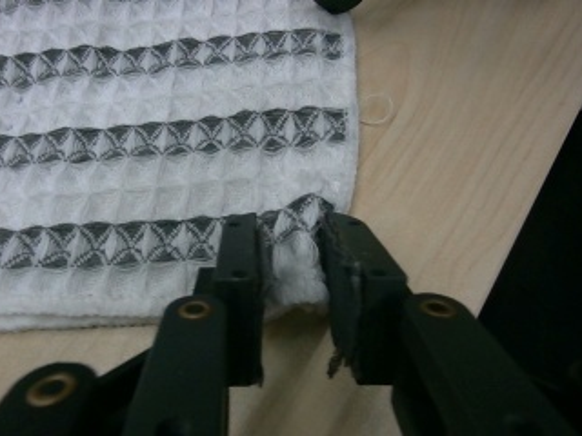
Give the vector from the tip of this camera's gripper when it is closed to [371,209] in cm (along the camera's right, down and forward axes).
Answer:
(2.4, -1.0, 0.8)

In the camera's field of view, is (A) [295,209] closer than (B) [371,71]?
Yes

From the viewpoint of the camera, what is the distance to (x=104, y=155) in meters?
0.127

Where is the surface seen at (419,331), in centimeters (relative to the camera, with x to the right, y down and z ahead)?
(2.0, 1.7, 6.2)

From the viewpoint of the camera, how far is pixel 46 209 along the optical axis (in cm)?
11.9

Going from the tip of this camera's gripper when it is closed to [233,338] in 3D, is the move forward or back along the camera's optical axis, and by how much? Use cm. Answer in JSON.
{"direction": "back", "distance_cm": 4.4}

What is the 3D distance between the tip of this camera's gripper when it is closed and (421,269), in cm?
3.7

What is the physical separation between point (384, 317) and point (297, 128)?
7.6cm

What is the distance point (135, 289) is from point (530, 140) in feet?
0.423

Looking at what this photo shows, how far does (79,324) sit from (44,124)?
0.073 meters

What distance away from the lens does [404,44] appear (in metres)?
0.147

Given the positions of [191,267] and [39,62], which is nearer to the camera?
[191,267]

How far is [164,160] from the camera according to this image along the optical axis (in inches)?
4.99

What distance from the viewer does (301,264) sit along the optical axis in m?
0.094

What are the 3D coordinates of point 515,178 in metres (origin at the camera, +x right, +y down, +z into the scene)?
(0.068, -0.012, 0.126)

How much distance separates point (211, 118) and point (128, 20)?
0.061 m

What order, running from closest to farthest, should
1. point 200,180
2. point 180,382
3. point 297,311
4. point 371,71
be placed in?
point 180,382, point 297,311, point 200,180, point 371,71

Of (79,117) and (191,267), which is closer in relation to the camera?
(191,267)

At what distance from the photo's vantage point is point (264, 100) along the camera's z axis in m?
0.135

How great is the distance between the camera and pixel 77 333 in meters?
0.106

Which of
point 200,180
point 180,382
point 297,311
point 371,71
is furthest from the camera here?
point 371,71

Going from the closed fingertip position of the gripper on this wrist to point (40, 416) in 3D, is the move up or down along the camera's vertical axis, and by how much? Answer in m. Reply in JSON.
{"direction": "down", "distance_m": 0.018}

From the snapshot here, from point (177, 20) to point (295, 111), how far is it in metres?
0.064

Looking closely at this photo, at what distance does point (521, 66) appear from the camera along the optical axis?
5.62 inches

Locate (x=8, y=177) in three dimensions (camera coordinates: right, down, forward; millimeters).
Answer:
(-94, -14, 124)

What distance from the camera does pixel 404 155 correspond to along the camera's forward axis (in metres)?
0.129

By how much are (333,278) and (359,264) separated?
13mm
